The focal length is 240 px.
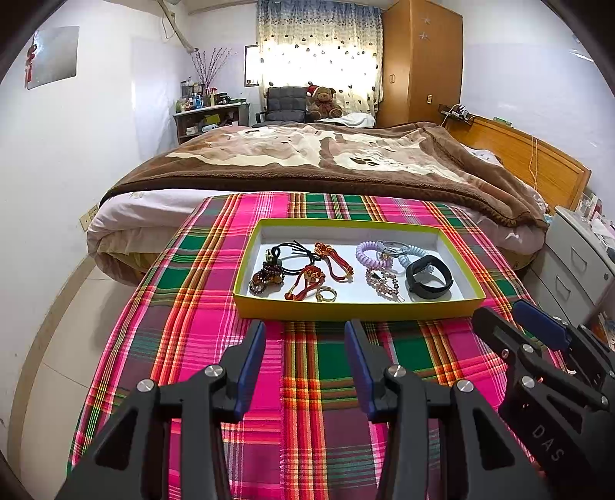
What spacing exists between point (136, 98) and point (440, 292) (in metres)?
2.194

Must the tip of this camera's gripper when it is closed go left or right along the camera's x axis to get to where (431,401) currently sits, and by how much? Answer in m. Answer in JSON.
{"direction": "right", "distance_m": 0.044}

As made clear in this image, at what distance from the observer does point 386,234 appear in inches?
13.01

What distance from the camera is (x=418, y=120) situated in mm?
1579

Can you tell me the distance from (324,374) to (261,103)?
274.6cm

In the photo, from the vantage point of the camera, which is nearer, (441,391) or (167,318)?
(441,391)

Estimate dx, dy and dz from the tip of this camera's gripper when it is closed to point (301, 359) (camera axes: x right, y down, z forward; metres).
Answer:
(-0.002, 0.050, 0.070)

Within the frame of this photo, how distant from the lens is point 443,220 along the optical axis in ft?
1.328

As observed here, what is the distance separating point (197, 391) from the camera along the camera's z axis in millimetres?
64

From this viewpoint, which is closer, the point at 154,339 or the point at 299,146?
the point at 154,339

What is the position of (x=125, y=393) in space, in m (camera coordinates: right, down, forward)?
(-0.167, 0.120, 0.149)

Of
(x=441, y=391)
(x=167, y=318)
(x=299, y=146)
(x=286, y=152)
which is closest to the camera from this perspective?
(x=441, y=391)

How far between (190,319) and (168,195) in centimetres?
46.7

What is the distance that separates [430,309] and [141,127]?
2.169 meters

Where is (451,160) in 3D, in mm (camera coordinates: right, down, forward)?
(867, -613, 1094)

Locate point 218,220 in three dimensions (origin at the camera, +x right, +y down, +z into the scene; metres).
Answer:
(-0.147, -0.077, 0.383)

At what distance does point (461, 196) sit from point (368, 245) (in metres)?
0.480

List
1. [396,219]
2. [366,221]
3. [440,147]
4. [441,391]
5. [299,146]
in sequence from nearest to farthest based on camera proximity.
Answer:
[441,391]
[366,221]
[396,219]
[299,146]
[440,147]

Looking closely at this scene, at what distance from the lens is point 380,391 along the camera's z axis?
0.228ft

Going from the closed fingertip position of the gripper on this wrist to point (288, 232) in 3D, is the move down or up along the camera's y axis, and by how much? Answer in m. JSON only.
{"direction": "up", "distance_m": 0.080}

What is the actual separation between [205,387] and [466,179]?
121.0cm

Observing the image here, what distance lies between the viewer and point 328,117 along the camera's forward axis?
7.040ft

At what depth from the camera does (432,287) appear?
24.5 cm

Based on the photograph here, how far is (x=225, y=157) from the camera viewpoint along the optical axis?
2.589 ft

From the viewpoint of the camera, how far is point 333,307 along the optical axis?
0.213 meters

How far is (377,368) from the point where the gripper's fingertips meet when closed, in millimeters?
58

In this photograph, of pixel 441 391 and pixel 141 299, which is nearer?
pixel 441 391
